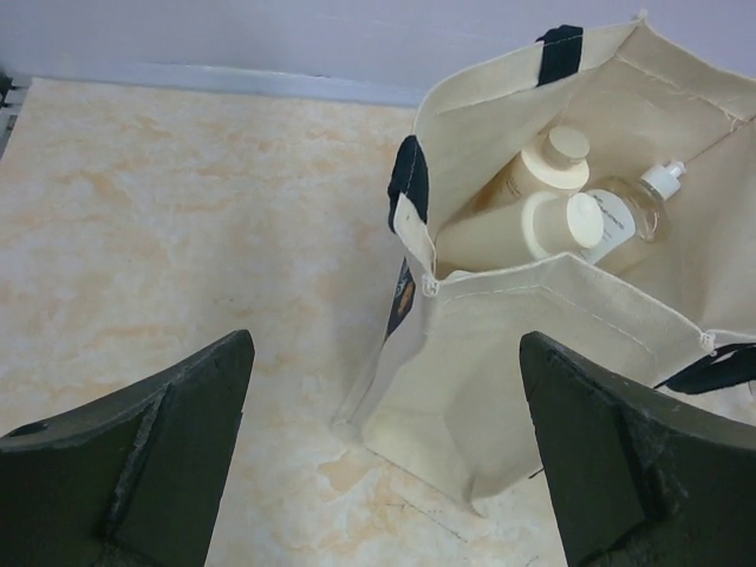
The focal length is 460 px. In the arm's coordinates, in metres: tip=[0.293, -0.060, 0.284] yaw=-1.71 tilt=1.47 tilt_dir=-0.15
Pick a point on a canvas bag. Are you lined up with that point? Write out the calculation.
Canvas bag: at (667, 313)
Going straight down, the gripper lands at: (326, 493)
Gap right in the picture ≈ 0.126 m
Gap up in the picture ≈ 0.034 m
Picture right, in the arm's axes = (cos(yaw), sin(yaw)) = (cos(-1.71), sin(-1.71)) = (-0.139, -0.990)
Picture up, in the arm's axes = (-sin(yaw), cos(yaw)) = (0.990, -0.139)
Move = gap right × picture right + gap up × picture up = 0.126 × (-0.139, -0.990) + 0.034 × (0.990, -0.139) = (0.016, -0.129) m
New position = tip + move = (0.293, -0.060) + (0.016, -0.129) = (0.309, -0.189) m
Distance to move = √(0.016² + (-0.129)²) = 0.130 m
Lined up (within 0.02 m)? 0.130 ≥ 0.02, so no
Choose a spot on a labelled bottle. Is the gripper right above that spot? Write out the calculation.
Labelled bottle: at (636, 223)
Going straight down, the gripper lands at: (326, 493)
Gap right in the picture ≈ 0.246 m
Gap up in the picture ≈ 0.208 m
Picture right, in the arm's axes = (cos(yaw), sin(yaw)) = (cos(-1.71), sin(-1.71)) = (-0.139, -0.990)
Picture up, in the arm's axes = (-sin(yaw), cos(yaw)) = (0.990, -0.139)
Move = gap right × picture right + gap up × picture up = 0.246 × (-0.139, -0.990) + 0.208 × (0.990, -0.139) = (0.172, -0.272) m
New position = tip + move = (0.293, -0.060) + (0.172, -0.272) = (0.465, -0.332) m
Distance to move = √(0.172² + (-0.272)²) = 0.322 m
Lined up (within 0.02 m)? 0.322 ≥ 0.02, so no
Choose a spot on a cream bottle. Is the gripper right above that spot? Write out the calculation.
Cream bottle: at (545, 225)
Going straight down, the gripper lands at: (326, 493)
Gap right in the picture ≈ 0.152 m
Gap up in the picture ≈ 0.184 m
Picture right, in the arm's axes = (cos(yaw), sin(yaw)) = (cos(-1.71), sin(-1.71)) = (-0.139, -0.990)
Picture up, in the arm's axes = (-sin(yaw), cos(yaw)) = (0.990, -0.139)
Move = gap right × picture right + gap up × picture up = 0.152 × (-0.139, -0.990) + 0.184 × (0.990, -0.139) = (0.161, -0.176) m
New position = tip + move = (0.293, -0.060) + (0.161, -0.176) = (0.454, -0.236) m
Distance to move = √(0.161² + (-0.176)²) = 0.239 m
Lined up (within 0.02 m)? 0.239 ≥ 0.02, so no
